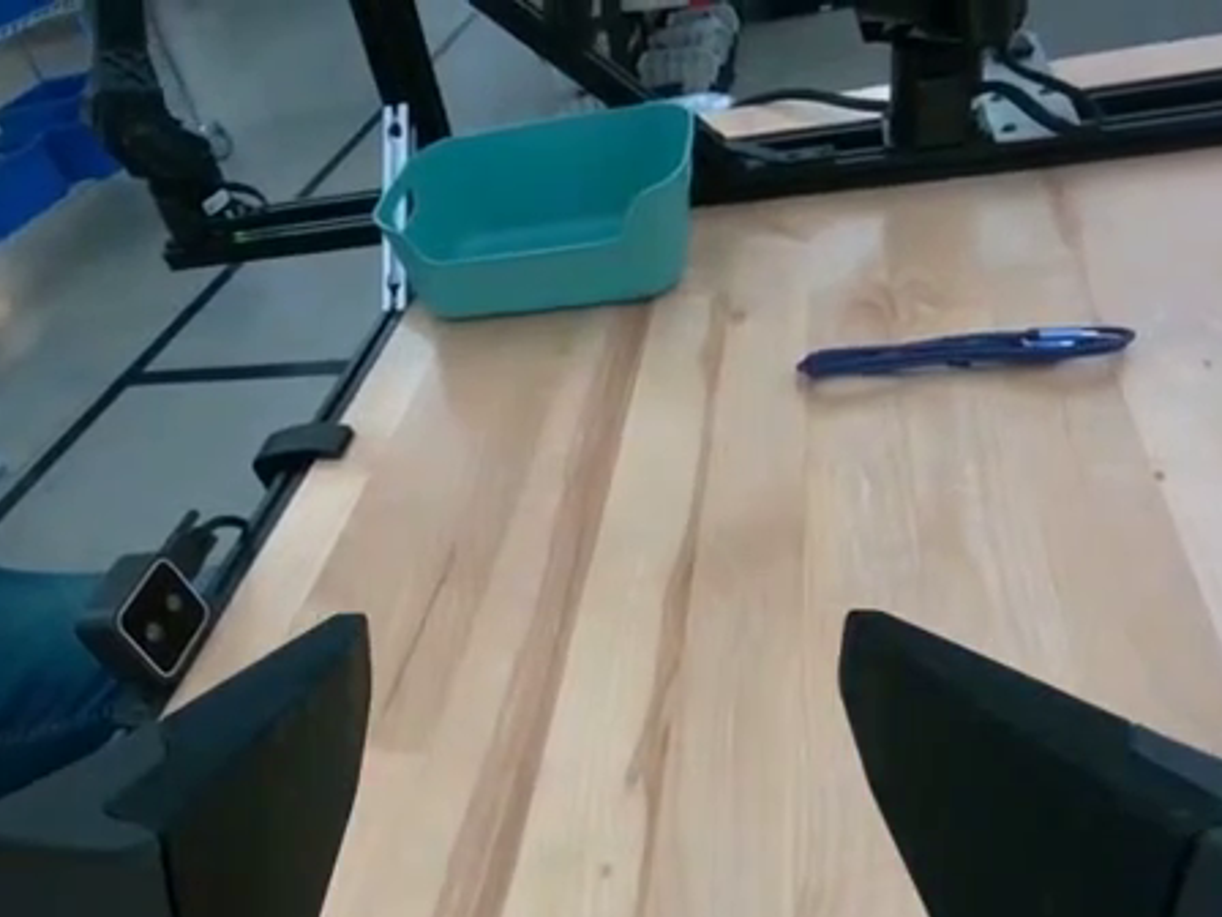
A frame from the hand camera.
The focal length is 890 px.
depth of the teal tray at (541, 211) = 64 cm
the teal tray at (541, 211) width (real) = 19 cm
